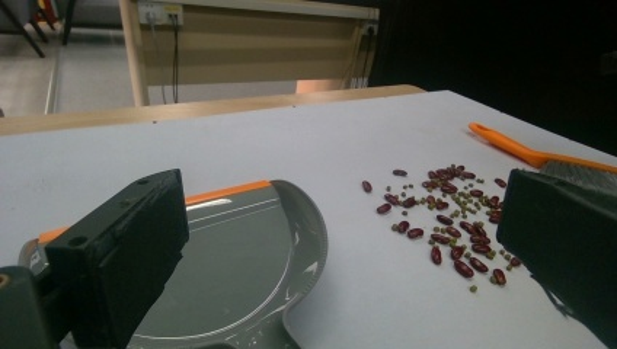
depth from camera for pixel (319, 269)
18.4cm

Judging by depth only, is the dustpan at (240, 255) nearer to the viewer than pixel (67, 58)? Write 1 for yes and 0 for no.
1

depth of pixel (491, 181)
37.1cm

